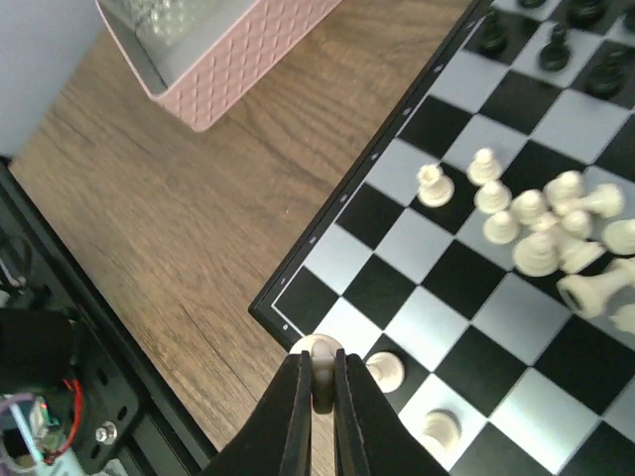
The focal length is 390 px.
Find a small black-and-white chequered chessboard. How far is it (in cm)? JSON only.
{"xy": [387, 273], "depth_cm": 21.5}
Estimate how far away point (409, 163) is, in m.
0.23
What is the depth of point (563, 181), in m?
0.17
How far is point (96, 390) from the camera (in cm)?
28.9
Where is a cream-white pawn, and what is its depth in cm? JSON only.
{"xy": [435, 183], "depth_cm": 20.2}
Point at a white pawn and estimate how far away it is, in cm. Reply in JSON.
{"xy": [486, 169], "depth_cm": 19.4}
